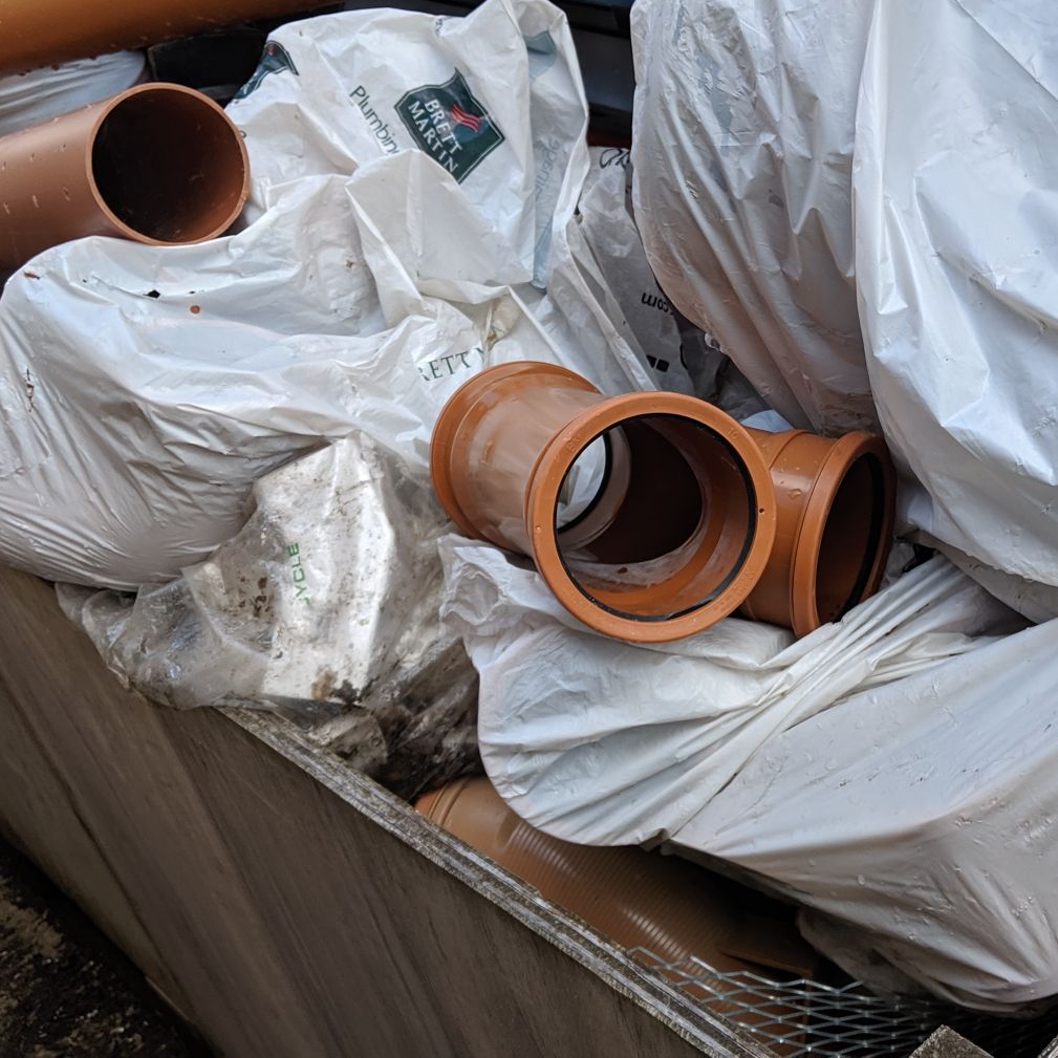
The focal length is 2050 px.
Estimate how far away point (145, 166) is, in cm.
159.4
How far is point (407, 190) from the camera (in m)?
1.42
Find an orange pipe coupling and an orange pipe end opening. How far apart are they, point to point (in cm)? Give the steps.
Orange pipe coupling: pixel (626, 889), depth ≈ 127.2 cm
Orange pipe end opening: pixel (610, 496), depth ≈ 136.1 cm
Difference in the image plane ≈ 24.5 cm
Depth difference = 136.1 − 127.2 = 8.9 cm
Straight-line distance = √(difference in the image plane² + depth difference²) = √(24.5² + 8.9²) = 26.1 cm
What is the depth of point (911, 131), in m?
1.13
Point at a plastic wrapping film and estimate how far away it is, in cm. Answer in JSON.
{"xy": [967, 758], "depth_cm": 109.2}
